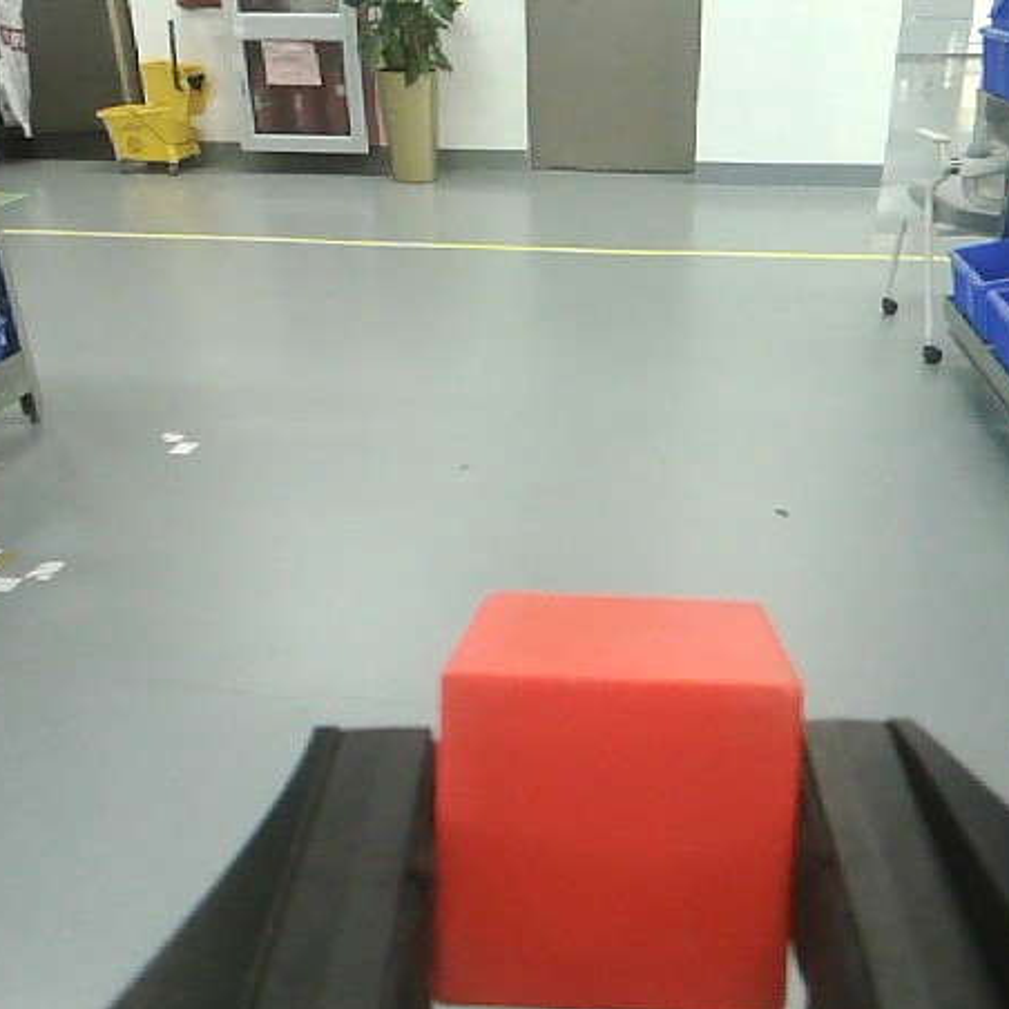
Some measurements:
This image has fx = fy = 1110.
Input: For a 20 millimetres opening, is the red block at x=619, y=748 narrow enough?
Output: no
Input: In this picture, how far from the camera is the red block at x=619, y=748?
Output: 10.2 centimetres
